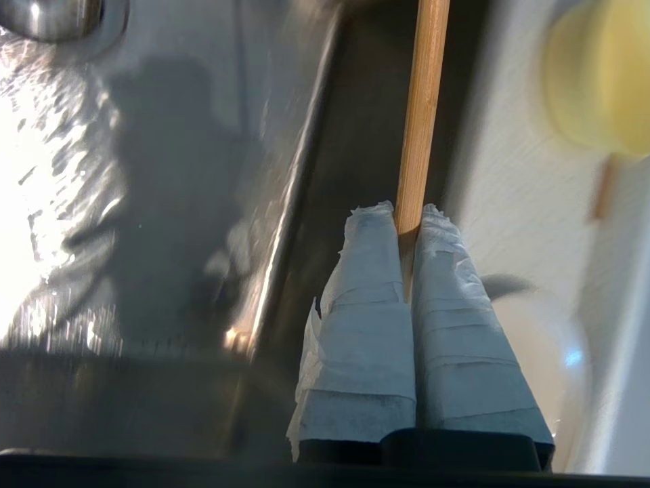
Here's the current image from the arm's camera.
1. Which is nearer to the camera, would you say: the spot at pixel [496, 251] or the spot at pixel [589, 216]?
(a) the spot at pixel [589, 216] (b) the spot at pixel [496, 251]
(b) the spot at pixel [496, 251]
2. What's the depth of the cream-white dish near [555, 359] in this frame?
(a) 15.9 cm (b) 3.8 cm (c) 7.8 cm (d) 32.3 cm
(d) 32.3 cm
3. From the cream-white dish near [555, 359], how far is the spot at pixel [589, 216]?
(a) 20.7 cm (b) 7.6 cm (c) 4.6 cm (d) 12.5 cm
(d) 12.5 cm
4. Estimate the distance from the camera to the spot at pixel [571, 379].
(a) 32.8 cm (b) 17.4 cm
(a) 32.8 cm
5. Camera distance of the spot at pixel [9, 87]?
(a) 34.1 cm (b) 8.9 cm (c) 17.4 cm
(a) 34.1 cm
